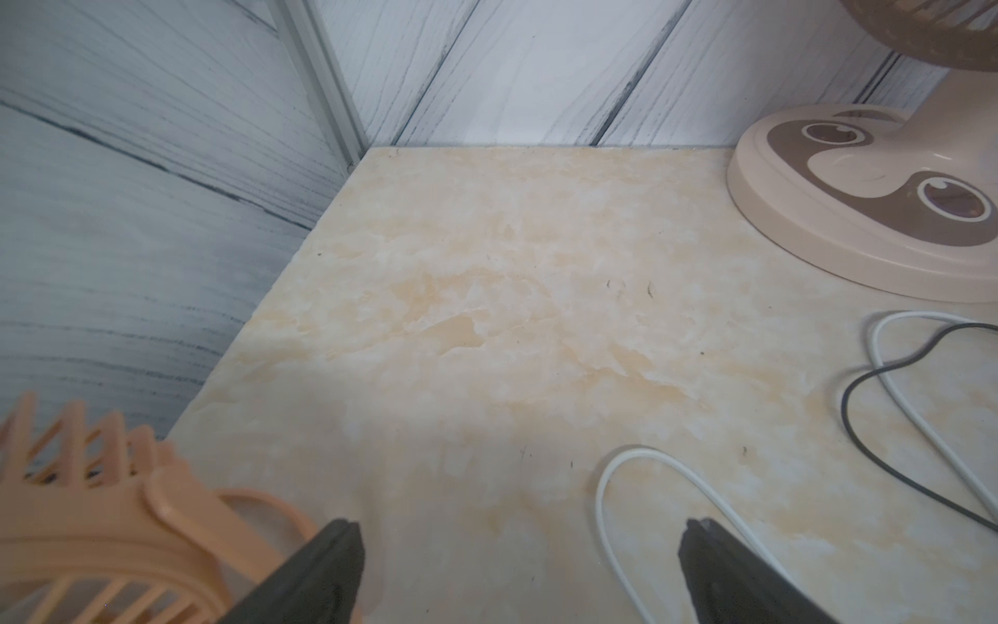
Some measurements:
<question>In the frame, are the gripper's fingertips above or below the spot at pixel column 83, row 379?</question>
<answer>Below.</answer>
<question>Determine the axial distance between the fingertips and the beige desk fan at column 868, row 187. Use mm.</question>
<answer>188 mm.</answer>
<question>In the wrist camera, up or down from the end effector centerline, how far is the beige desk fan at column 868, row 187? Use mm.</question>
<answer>56 mm up.</answer>
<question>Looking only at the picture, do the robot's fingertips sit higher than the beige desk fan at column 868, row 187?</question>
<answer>No.</answer>
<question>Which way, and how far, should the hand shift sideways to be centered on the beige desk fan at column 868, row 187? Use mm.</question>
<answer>250 mm to the right.</answer>
